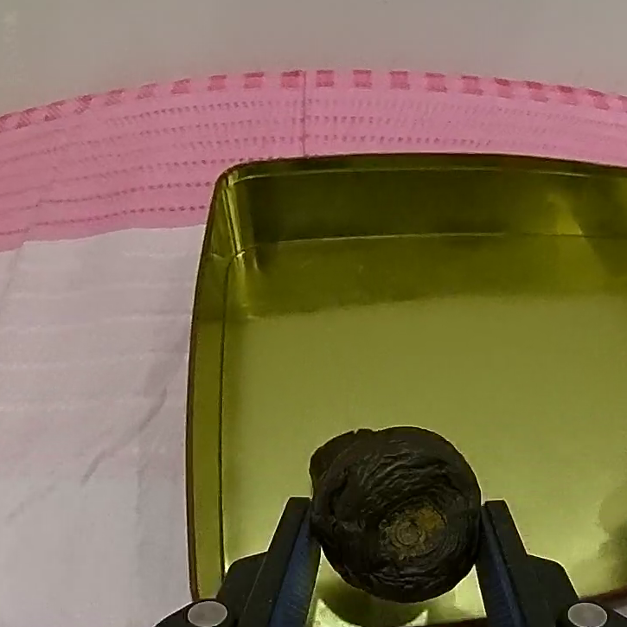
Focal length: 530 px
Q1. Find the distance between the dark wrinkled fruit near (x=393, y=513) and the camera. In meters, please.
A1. Around 0.106 m.

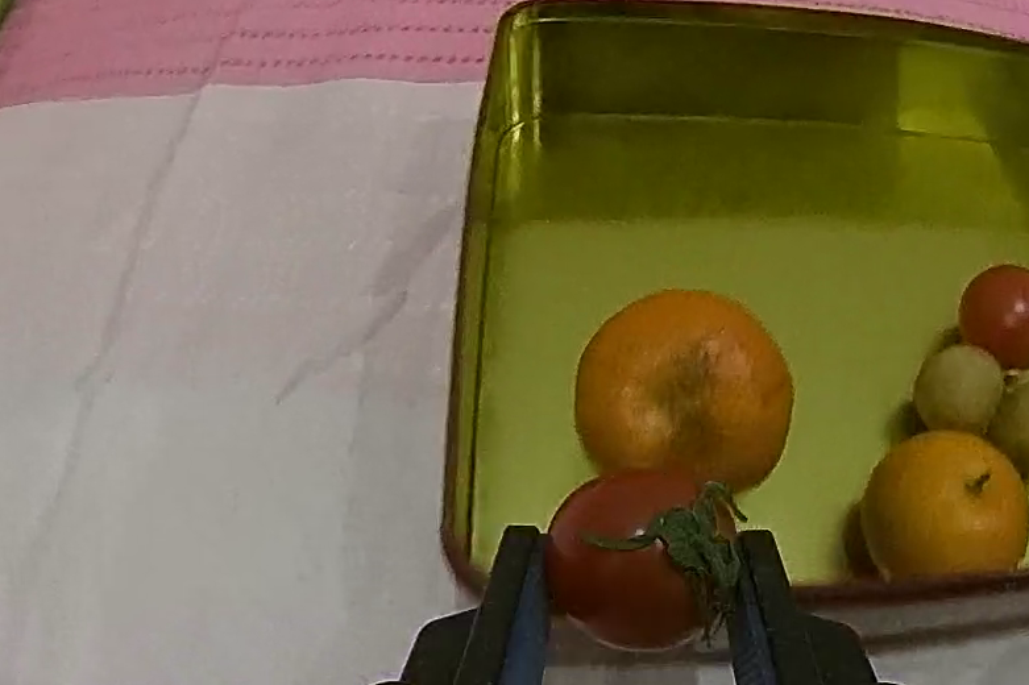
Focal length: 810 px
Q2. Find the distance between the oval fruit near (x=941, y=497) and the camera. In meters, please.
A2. Around 0.164 m.

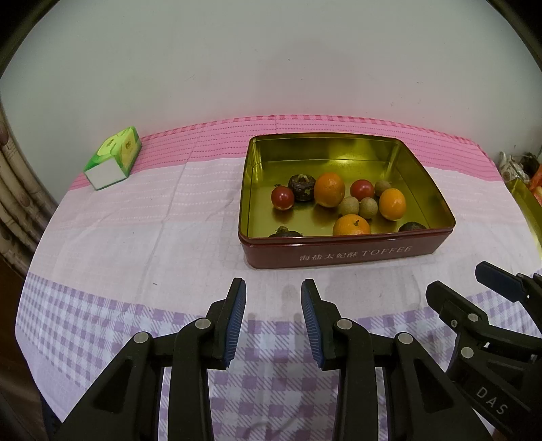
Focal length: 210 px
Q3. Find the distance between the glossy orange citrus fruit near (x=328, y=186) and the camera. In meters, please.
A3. Around 0.221 m.

